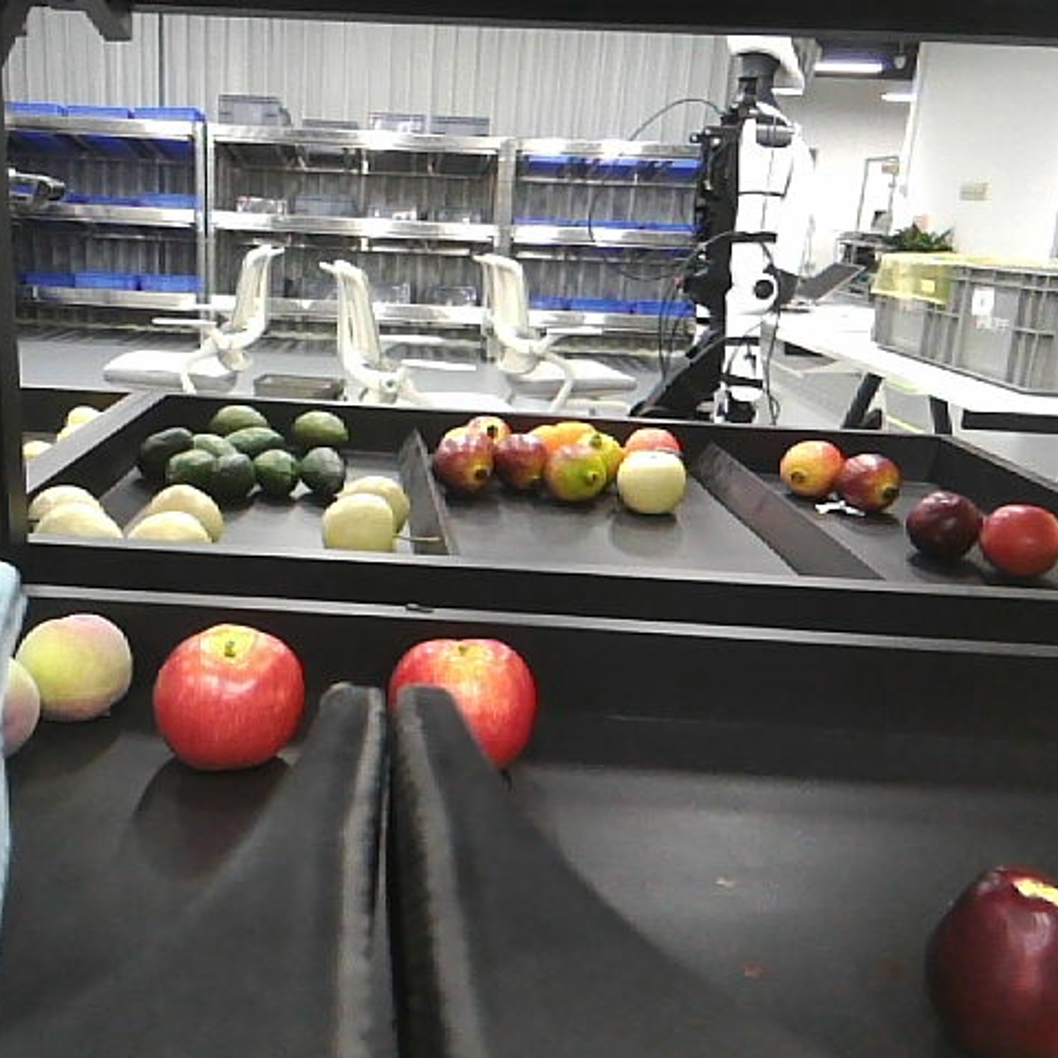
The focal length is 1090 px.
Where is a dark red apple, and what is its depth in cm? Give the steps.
Location: (944, 523)
Edge pixels: (919, 551), (969, 501)
Size in pixels = √((969 − 919)² + (551 − 501)²) = 71 px
Actual size ≈ 7.4 cm
Depth = focal length × actual size ÷ size in pixels = 1090 × 7.4 ÷ 71 = 113.6 cm
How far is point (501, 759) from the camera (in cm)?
70.4
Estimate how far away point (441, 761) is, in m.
0.097
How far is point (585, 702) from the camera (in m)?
0.824
